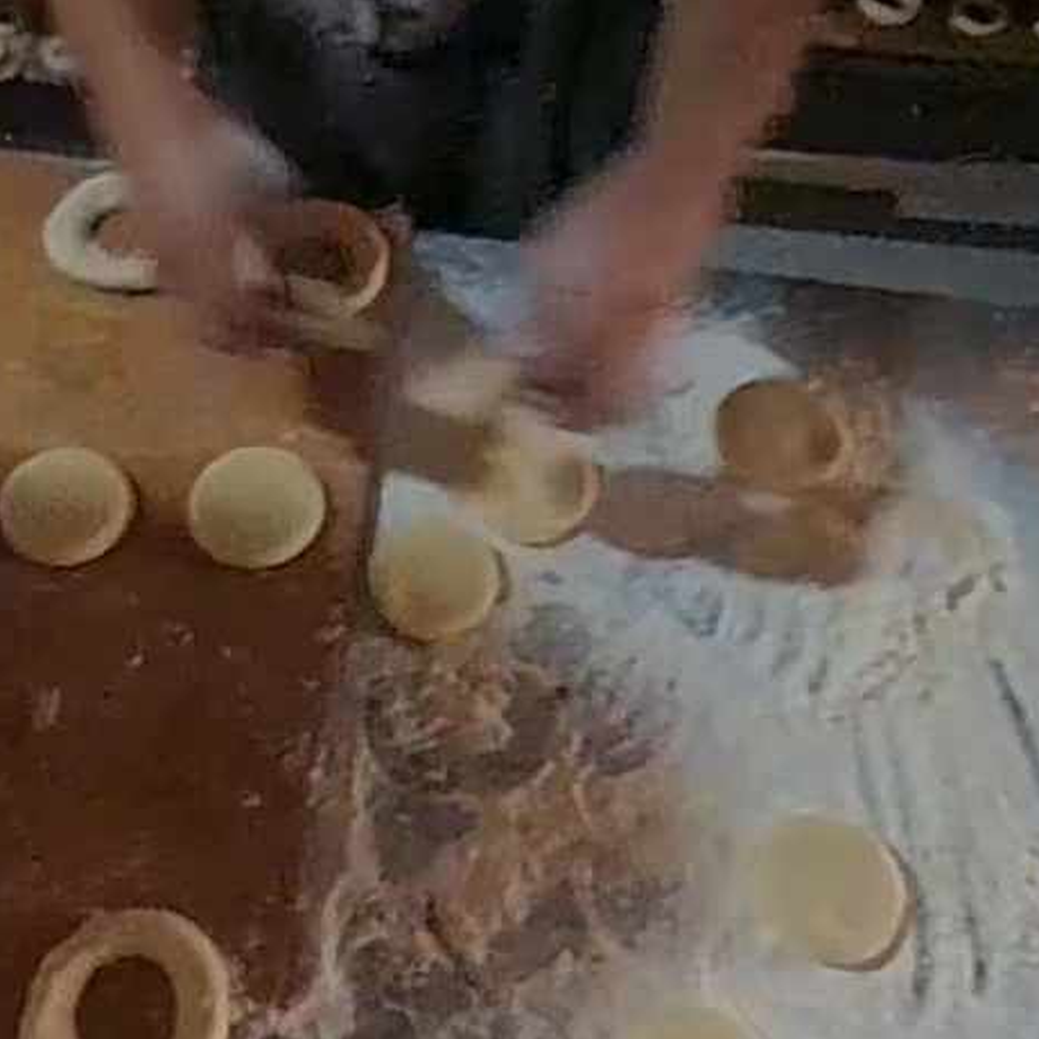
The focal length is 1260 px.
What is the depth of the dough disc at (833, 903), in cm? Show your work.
Endpoints: (833, 816), (833, 968)
Real size: about 6.6 cm
Apparent size = 968 - 816 = 152 px
Depth = focal length * real size / apparent size = 1260 * 6.6 / 152 = 54.7 cm
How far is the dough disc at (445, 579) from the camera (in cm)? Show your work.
Endpoints: (369, 580), (505, 580)
Real size: about 6.7 cm
Apparent size = 505 - 369 = 136 px
Depth = focal length * real size / apparent size = 1260 * 6.7 / 136 = 62.1 cm
